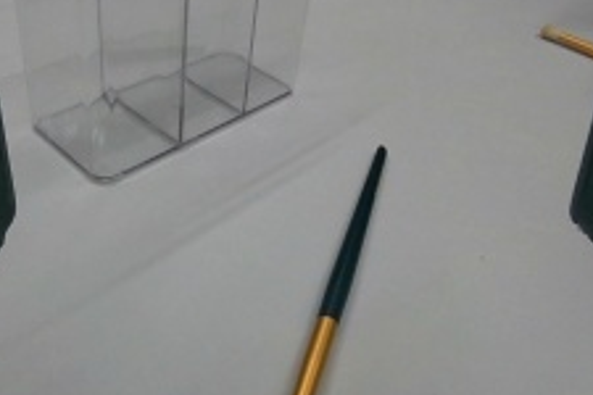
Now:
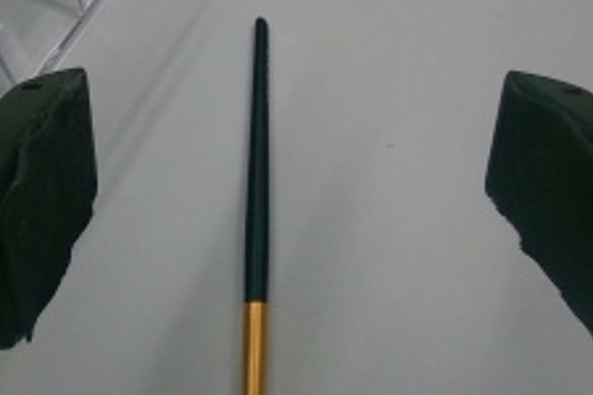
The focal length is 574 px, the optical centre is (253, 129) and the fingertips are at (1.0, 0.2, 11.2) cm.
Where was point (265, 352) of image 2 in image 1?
[328, 355]
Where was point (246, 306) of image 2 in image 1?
[318, 320]
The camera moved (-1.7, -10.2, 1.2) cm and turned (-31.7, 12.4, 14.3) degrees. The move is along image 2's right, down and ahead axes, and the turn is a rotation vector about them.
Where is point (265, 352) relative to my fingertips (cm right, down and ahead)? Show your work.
In image 1: (328, 355)
Lens distortion: small
Corrected for the turn = (328, 355) rotated by (31.7, -12.4, -14.3) degrees = (212, 19)
Parallax in y = 19 - 352 = -333 px
Pixels from centre = 19 - 129 = -110 px
Depth = (focal length * move down - pixels from centre * move ahead) / parallax = (574 * (-10.2) - (-110) * 1.2) / (-333) = (-5854.8 - (-132)) / (-333) = -5722.8 / (-333) = 17.2 cm
Right of the camera = (x - centre x) * depth / focal length = (265 - 253) * 17.2 / 574 = 0.4 cm
Down from the camera = (y - centre y) * depth / focal length = (352 - 129) * 17.2 / 574 = 6.7 cm
From the fingertips = (right, down, depth) - fingertips = (0.4, 6.7, 17.2) - (1.0, 0.2, 11.2) = (-0.6, 6.5, 6.0) cm
Is that point where the fingertips would close? no
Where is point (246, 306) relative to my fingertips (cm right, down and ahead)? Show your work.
In image 1: (318, 320)
Lens distortion: small
Corrected for the turn = (318, 320) rotated by (31.7, -12.4, -14.3) degrees = (195, -10)
Parallax in y = -10 - 306 = -316 px
Pixels from centre = -10 - 129 = -139 px
Depth = (focal length * move down - pixels from centre * move ahead) / parallax = (574 * (-10.2) - (-139) * 1.2) / (-316) = (-5854.8 - (-166.8)) / (-316) = -5688 / (-316) = 18.0 cm
Right of the camera = (x - centre x) * depth / focal length = (246 - 253) * 18.0 / 574 = -0.2 cm
Down from the camera = (y - centre y) * depth / focal length = (306 - 129) * 18.0 / 574 = 5.6 cm
From the fingertips = (right, down, depth) - fingertips = (-0.2, 5.6, 18.0) - (1.0, 0.2, 11.2) = (-1.2, 5.4, 6.8) cm
Is that point where the fingertips would close? no
